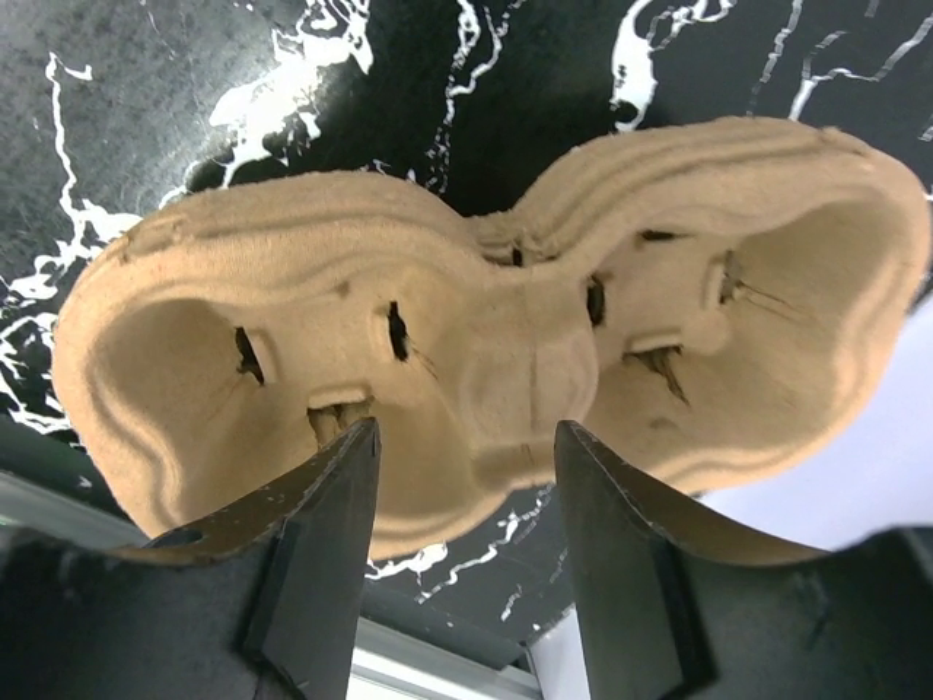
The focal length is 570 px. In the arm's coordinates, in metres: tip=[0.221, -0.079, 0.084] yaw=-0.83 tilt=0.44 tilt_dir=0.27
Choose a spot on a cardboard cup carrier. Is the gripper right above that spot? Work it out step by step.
Cardboard cup carrier: at (481, 336)
Going straight down, the gripper lands at: (465, 430)
Gap right in the picture ~ 0.004 m
Gap up in the picture ~ 0.028 m
Picture right, in the arm's axes = (cos(yaw), sin(yaw)) = (cos(-0.83), sin(-0.83)) = (0.675, -0.738)
Picture up, in the arm's axes = (-sin(yaw), cos(yaw)) = (0.738, 0.675)
Move = gap right * picture right + gap up * picture up = 0.004 * (0.675, -0.738) + 0.028 * (0.738, 0.675) = (0.023, 0.016) m
Goal = tip + move = (0.221, -0.079) + (0.023, 0.016) = (0.244, -0.063) m
Length of the move = sqrt(0.023**2 + 0.016**2) = 0.028 m
Lined up (within 0.02 m)? 0.028 >= 0.02, so no
